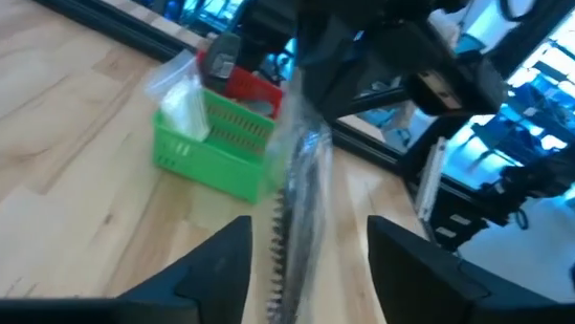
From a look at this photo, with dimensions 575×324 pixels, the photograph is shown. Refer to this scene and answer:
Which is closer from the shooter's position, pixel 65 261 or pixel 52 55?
pixel 65 261

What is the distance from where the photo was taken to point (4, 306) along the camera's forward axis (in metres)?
0.033

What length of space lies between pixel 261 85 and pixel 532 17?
409mm

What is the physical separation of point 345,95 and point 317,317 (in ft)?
0.754

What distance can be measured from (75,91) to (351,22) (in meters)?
0.353

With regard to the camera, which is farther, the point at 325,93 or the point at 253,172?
the point at 253,172

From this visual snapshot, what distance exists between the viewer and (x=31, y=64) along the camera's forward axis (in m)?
0.385

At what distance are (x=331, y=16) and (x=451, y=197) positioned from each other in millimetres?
624

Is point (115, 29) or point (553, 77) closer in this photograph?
point (115, 29)

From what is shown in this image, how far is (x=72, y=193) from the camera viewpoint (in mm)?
287

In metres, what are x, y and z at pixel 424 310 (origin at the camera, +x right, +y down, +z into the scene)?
(0.029, 0.032, 0.072)

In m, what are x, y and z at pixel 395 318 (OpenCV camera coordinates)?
(0.027, 0.039, 0.084)

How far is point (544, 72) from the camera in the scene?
347.6 centimetres

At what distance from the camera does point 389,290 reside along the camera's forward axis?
8.8cm

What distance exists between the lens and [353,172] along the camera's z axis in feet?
1.896

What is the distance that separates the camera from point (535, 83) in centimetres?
346.0

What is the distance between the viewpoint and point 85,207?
28.4cm

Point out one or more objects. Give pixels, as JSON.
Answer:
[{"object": "bag", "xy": [297, 211]}]
